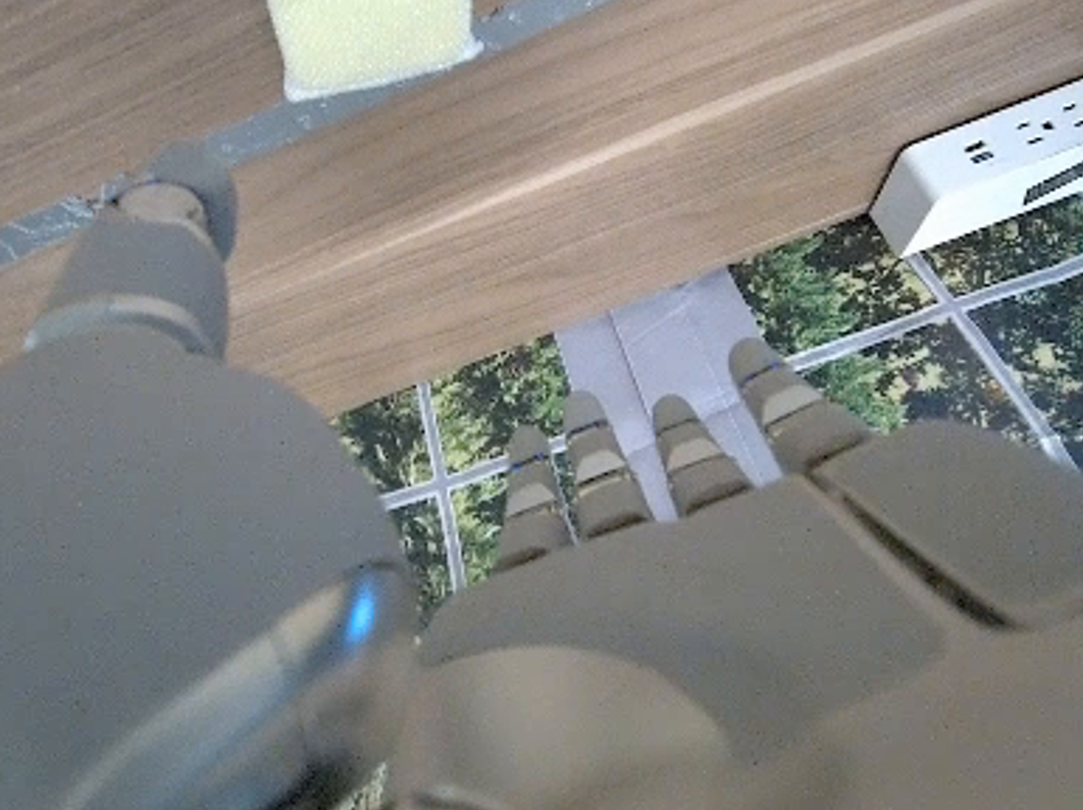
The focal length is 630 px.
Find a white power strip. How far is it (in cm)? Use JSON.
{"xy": [1030, 153], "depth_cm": 40.7}
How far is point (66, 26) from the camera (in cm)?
22.4
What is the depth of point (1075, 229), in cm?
46.0
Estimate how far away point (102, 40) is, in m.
0.231
